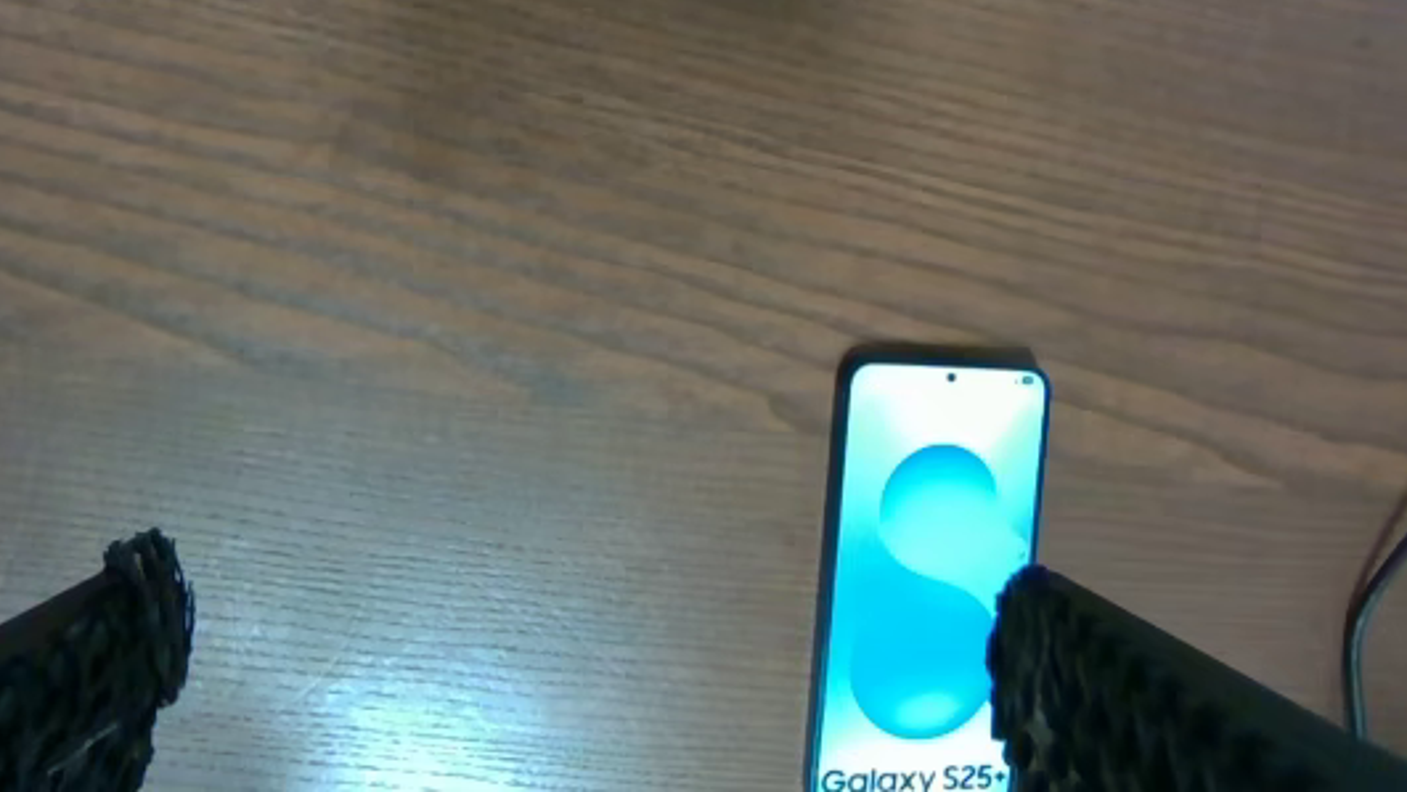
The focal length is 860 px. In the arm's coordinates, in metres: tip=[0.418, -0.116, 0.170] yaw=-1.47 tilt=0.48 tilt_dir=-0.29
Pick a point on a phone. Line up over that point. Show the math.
Phone: pixel (939, 430)
Where the gripper would land: (474, 413)
Offset right in the image ≈ 0.153 m
Offset up in the image ≈ -0.005 m
Image right, in the arm's axes = (cos(yaw), sin(yaw)) = (cos(-1.47), sin(-1.47)) = (0.101, -0.995)
Image up, in the arm's axes = (-sin(yaw), cos(yaw)) = (0.995, 0.101)
Move = offset right × image right + offset up × image up = 0.153 × (0.101, -0.995) + (-0.005) × (0.995, 0.101) = (0.010, -0.153) m
Goal = tip + move = (0.418, -0.116) + (0.010, -0.153) = (0.428, -0.269) m
Distance to move = √(0.010² + (-0.153)²) = 0.153 m
Lined up to begin with (within 0.02 m)? 0.153 ≥ 0.02, so no
